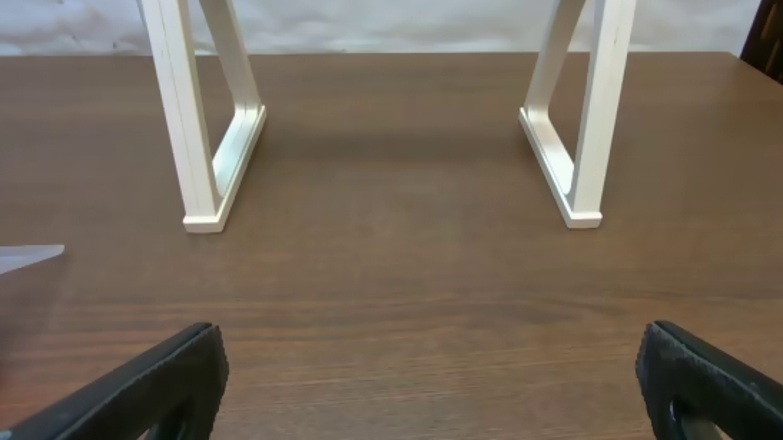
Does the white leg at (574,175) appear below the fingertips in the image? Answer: no
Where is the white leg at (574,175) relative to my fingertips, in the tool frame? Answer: right: 105 millimetres; down: 90 millimetres; forward: 247 millimetres
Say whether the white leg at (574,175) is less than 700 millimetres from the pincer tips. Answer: yes
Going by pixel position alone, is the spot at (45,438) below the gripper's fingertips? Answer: yes
